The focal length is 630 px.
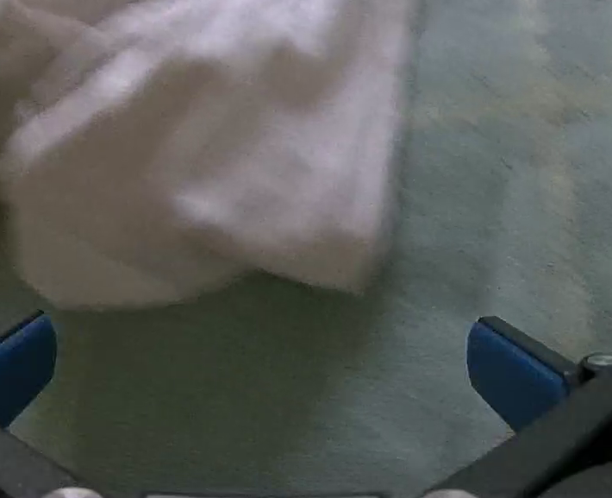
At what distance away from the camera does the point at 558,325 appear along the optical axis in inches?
6.89

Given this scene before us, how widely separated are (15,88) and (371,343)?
182 millimetres

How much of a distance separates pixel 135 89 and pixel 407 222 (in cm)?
9.4

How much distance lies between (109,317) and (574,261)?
6.05 inches

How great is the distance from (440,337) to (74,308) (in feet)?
0.418

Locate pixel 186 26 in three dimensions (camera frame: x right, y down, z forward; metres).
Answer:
(-0.040, -0.075, 0.205)

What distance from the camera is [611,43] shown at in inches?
8.52

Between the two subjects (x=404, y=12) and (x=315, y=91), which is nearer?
(x=315, y=91)

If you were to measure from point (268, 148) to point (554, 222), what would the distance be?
92 mm

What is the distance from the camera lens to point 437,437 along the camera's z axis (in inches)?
6.73

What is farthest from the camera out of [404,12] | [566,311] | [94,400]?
[404,12]

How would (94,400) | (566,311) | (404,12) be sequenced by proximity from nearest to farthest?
1. (566,311)
2. (94,400)
3. (404,12)

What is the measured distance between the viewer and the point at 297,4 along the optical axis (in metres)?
0.219

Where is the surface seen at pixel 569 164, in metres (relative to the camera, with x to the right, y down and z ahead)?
(0.087, -0.026, 0.197)

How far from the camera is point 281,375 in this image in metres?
0.191

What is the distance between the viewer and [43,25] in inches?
9.88

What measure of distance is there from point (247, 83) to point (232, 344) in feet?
0.268

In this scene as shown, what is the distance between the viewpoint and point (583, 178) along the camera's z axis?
19.4 centimetres

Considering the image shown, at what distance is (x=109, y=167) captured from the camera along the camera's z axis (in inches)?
7.31

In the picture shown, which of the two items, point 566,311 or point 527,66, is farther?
point 527,66

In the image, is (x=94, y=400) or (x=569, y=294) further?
(x=94, y=400)

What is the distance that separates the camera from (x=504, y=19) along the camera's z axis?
23.6 cm

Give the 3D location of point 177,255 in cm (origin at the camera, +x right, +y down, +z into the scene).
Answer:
(-4.0, 0.2, 19.8)
